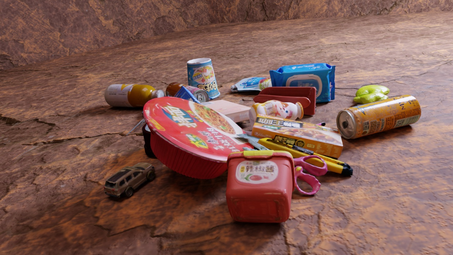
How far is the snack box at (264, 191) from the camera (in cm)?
43.0
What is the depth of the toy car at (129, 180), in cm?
53.8
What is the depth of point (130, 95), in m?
0.914
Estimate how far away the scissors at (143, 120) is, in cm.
82.7
